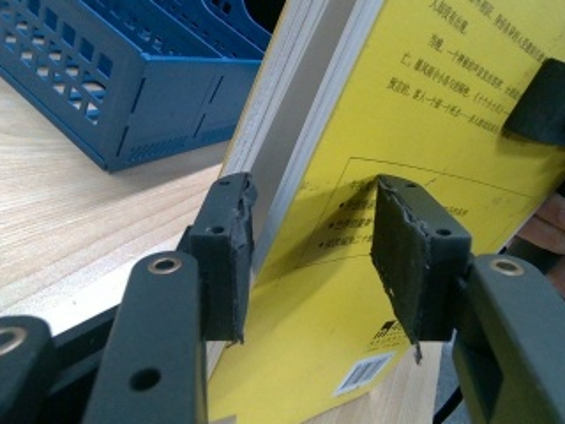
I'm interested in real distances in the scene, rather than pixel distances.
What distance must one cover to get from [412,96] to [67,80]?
0.839ft

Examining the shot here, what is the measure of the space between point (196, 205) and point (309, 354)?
169 millimetres

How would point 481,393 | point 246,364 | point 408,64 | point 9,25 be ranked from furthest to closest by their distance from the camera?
point 9,25 → point 246,364 → point 408,64 → point 481,393

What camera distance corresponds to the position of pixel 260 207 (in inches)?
4.04

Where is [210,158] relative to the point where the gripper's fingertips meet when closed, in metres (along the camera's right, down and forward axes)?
(-0.072, -0.045, 0.247)

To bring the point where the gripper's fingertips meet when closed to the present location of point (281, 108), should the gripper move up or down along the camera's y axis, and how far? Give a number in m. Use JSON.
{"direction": "up", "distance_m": 0.021}

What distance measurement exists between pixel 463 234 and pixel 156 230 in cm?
21.7

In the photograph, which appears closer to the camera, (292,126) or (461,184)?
(292,126)

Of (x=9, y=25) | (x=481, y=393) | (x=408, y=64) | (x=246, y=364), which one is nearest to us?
(x=481, y=393)

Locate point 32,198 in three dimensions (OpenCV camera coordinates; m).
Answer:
(-0.146, -0.008, 0.225)

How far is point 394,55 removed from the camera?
0.082m

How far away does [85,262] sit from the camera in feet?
0.693

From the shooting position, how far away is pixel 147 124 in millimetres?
267

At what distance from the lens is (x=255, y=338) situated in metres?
0.118

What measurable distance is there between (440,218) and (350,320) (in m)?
0.092

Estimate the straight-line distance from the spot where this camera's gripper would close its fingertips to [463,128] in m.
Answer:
0.051

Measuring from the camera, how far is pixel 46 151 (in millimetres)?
257

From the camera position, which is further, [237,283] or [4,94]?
[4,94]

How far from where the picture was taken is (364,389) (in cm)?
23.2

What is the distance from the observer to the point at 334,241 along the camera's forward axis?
0.110m

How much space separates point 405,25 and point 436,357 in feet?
0.951

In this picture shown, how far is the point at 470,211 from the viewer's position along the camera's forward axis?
15.7 centimetres

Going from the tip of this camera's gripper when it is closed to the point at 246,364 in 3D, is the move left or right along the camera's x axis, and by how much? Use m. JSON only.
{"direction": "left", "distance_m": 0.019}

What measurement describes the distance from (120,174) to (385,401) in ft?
0.782

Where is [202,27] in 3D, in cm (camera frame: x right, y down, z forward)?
(-8.3, -19.1, 39.7)

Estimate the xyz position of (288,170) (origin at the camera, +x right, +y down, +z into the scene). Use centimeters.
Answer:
(0.2, -1.0, 9.0)

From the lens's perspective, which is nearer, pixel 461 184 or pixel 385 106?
pixel 385 106
